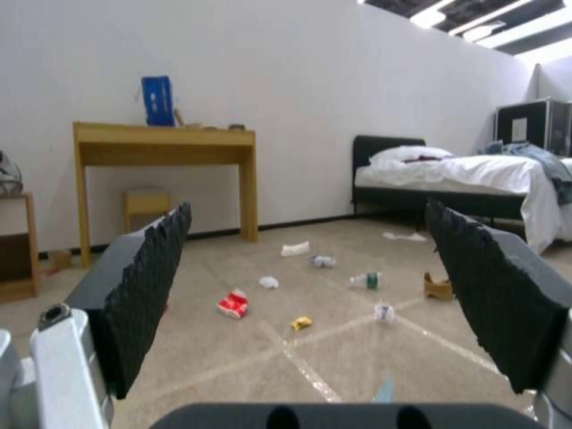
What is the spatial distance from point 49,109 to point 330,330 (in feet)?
8.290

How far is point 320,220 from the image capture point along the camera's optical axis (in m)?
3.588

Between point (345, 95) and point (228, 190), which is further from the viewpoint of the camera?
point (345, 95)

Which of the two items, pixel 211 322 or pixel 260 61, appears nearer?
pixel 211 322

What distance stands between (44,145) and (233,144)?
148.5cm

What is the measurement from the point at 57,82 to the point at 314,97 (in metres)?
2.475

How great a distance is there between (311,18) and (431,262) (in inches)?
98.89

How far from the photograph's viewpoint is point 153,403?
0.852 meters

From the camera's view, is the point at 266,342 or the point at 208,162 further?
the point at 208,162

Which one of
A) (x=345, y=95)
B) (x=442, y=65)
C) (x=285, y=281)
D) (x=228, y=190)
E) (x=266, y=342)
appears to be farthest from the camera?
(x=442, y=65)

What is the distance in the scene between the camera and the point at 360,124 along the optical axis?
383.6 centimetres

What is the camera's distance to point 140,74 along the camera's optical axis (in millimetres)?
2584

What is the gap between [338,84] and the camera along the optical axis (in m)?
3.629

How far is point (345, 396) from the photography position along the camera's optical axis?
855 mm

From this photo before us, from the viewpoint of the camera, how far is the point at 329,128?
11.830 ft

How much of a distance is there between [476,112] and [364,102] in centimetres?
263.4

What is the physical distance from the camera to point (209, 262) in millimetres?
2185

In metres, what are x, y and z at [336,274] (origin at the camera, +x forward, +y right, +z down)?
(1.865, 0.320, 0.285)

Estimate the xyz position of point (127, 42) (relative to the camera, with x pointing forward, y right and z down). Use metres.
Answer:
(2.521, -1.393, -1.137)

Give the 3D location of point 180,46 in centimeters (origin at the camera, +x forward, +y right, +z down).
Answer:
(272.9, -100.4, -119.8)

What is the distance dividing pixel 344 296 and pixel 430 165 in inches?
75.26

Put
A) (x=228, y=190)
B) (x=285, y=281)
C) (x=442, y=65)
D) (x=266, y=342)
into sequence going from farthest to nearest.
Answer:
1. (x=442, y=65)
2. (x=228, y=190)
3. (x=285, y=281)
4. (x=266, y=342)

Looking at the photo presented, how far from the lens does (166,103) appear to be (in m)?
2.315
